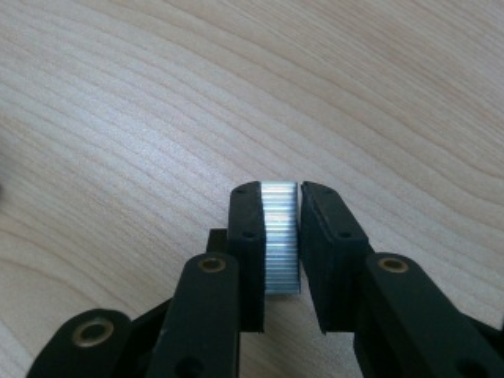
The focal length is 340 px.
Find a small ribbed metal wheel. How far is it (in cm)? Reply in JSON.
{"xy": [281, 240], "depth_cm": 9.3}
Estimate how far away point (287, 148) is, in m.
0.126
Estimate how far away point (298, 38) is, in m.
0.138
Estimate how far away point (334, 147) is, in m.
0.127
